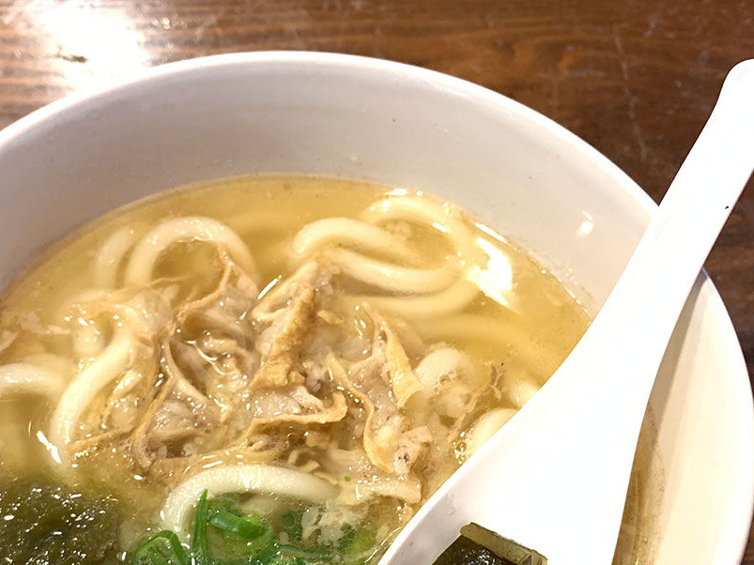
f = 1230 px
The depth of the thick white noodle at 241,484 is 28 centimetres.
